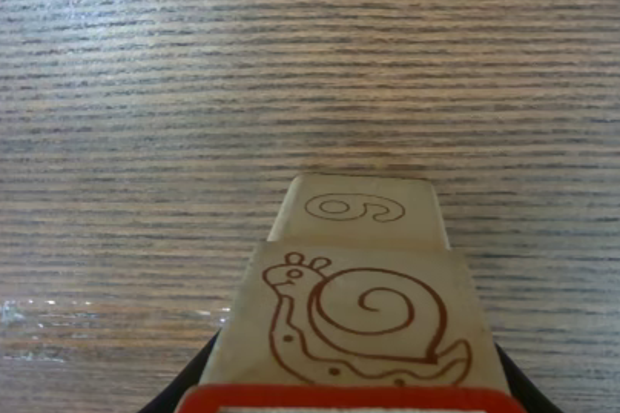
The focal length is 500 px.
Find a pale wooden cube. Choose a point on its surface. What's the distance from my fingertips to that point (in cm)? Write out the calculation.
Where the fingertips would meet: at (351, 322), depth ≈ 9.5 cm
Pale wooden cube: at (349, 211), depth ≈ 9.0 cm
Ahead = object depth - fingertip depth = 9.0 - 9.5 = -0.5 cm
Right of the fingertips ≈ 0.0 cm
Down from the fingertips ≈ -2.2 cm
Distance = √(ahead² + right² + down²) = √((-0.5)² + 0.0² + (-2.2)²) = 2.3 cm
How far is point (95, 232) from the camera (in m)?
0.116
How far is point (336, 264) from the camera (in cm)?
7.1
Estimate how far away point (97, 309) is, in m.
0.123
